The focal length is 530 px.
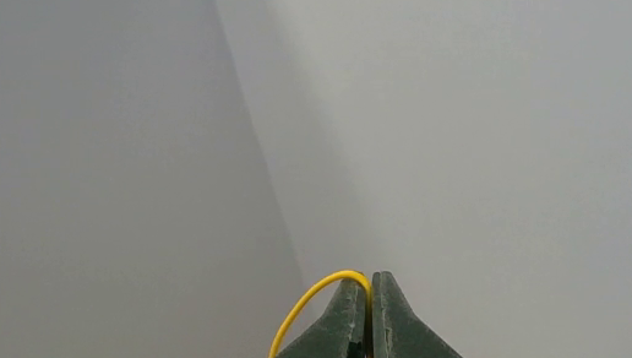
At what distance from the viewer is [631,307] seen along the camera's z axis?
330mm

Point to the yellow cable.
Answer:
(346,275)

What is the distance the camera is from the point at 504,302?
42.5cm

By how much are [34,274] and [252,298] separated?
304mm

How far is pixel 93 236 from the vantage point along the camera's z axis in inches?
30.02

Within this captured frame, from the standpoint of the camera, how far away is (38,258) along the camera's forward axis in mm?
743

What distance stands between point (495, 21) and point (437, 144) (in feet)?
0.38

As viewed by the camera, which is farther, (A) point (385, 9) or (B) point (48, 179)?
(B) point (48, 179)

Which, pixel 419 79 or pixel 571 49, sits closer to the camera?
pixel 571 49

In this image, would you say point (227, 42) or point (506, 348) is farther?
point (227, 42)

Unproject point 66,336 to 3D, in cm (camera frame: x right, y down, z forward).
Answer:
(-34.9, 22.3, 77.0)

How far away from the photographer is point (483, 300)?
0.45 m

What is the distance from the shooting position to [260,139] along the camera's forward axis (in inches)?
31.64

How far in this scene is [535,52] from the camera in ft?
1.15

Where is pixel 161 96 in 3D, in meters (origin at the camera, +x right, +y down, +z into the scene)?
(-0.210, -0.112, 0.768)

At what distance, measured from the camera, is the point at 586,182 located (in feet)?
1.12

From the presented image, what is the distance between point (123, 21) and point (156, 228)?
11.05 inches

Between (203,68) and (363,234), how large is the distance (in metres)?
0.36
